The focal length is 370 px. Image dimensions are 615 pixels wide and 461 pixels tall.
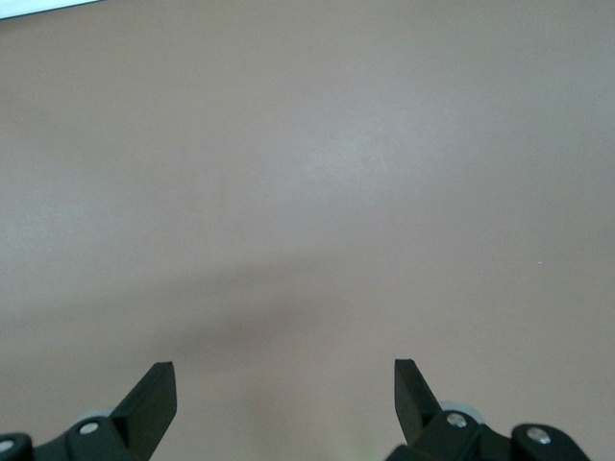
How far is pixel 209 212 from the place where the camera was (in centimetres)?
65.8

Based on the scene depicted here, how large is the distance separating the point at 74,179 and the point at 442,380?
29.77 inches

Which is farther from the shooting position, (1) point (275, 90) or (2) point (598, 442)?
(2) point (598, 442)

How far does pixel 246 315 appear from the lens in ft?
2.199

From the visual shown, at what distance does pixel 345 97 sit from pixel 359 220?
0.214m

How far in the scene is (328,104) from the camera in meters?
0.640

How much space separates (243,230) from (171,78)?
0.291 meters

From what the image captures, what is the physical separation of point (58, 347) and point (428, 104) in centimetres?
79.6

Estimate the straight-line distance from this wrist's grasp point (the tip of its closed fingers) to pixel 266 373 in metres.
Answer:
0.555

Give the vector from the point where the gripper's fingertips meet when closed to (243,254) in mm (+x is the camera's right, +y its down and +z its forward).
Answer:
(-107, -19, 499)

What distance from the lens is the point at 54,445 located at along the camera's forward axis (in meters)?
0.104

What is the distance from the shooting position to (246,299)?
2.193ft

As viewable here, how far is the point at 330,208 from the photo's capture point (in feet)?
2.146

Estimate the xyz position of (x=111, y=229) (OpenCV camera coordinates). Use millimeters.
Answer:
(-355, -5, 662)

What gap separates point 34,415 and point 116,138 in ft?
1.760

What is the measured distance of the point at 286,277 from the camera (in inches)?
26.16

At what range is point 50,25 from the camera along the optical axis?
0.636 m

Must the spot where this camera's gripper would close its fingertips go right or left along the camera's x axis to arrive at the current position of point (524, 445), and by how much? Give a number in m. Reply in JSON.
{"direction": "right", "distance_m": 0.065}

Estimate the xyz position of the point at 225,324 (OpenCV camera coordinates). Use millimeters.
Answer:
(-153, 167, 672)

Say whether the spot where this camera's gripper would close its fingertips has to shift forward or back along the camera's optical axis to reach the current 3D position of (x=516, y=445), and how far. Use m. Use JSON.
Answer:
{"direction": "back", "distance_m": 0.068}

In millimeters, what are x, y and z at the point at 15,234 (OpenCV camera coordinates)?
(-531, 5, 665)

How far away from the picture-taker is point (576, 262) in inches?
25.77

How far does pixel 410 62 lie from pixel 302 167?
0.257 metres
